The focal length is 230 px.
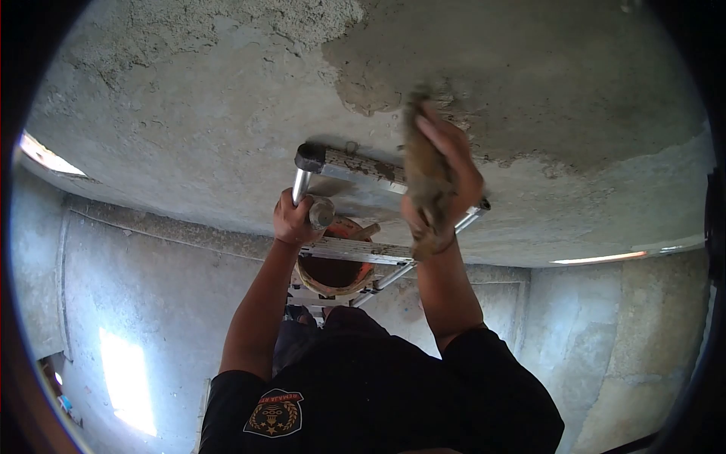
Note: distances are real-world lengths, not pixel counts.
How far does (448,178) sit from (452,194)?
2.6 centimetres

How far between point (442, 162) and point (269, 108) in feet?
0.745

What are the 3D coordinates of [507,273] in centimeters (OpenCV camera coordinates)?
(202.3, 66.5, 285.8)

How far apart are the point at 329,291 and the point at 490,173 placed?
1.719 feet

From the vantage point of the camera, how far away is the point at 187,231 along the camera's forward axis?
1511mm

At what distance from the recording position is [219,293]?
166.3cm

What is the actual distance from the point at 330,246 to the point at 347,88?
17.56 inches

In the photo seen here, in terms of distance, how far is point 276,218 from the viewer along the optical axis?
45.3 cm

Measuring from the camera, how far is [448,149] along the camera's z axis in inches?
7.21

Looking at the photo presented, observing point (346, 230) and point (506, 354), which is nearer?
point (506, 354)

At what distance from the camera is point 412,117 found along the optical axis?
7.13 inches

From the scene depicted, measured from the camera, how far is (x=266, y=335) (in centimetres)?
34.0

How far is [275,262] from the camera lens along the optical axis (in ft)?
1.445

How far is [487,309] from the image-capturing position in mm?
2851

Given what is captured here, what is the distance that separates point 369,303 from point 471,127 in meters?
1.985

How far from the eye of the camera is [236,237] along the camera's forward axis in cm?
167.2

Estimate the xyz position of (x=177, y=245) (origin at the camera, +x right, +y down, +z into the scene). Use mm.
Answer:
(-1599, 162, 1485)

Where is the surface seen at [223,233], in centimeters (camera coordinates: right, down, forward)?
(-116.6, 5.5, 163.4)

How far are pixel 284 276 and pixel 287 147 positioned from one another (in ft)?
0.816
